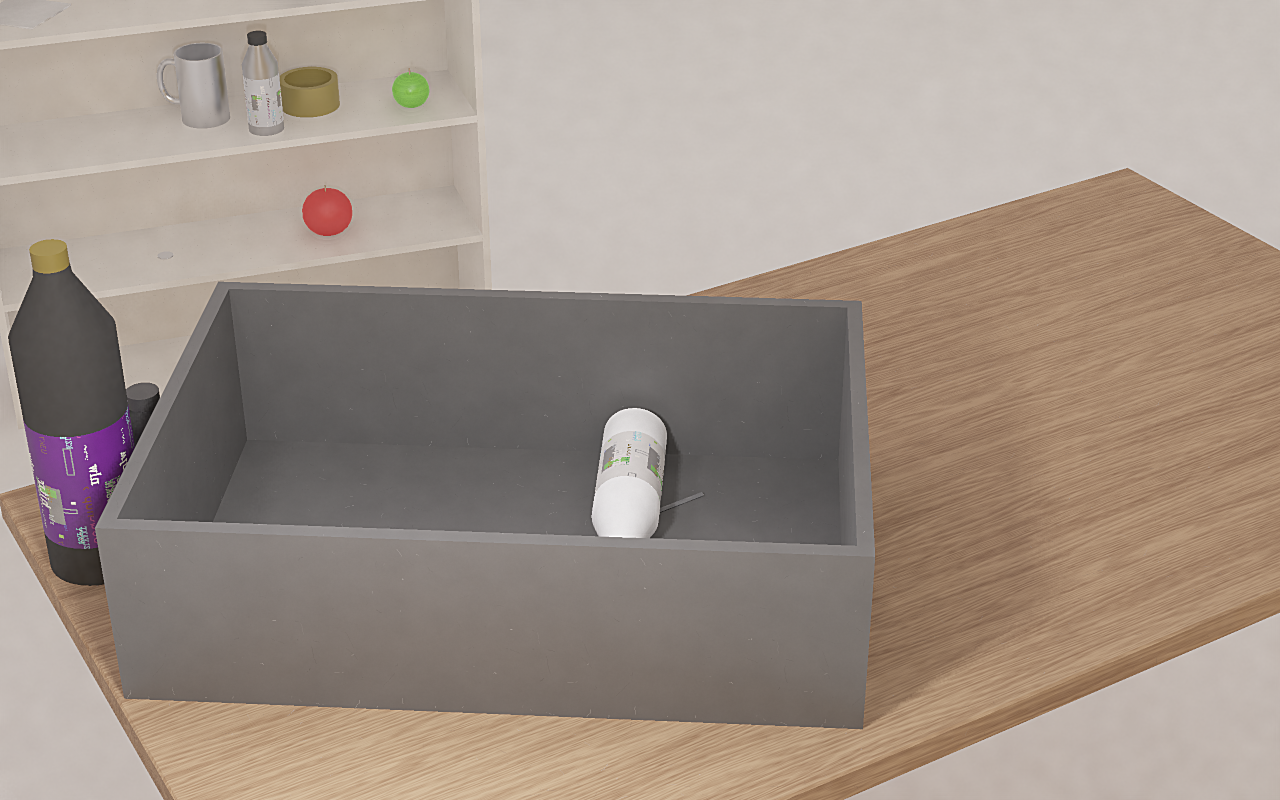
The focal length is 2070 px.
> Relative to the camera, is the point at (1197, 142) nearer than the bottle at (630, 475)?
nope
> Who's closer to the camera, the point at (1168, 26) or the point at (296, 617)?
the point at (296, 617)
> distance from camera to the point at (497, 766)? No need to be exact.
5 ft
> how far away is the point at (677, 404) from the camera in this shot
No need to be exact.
6 ft
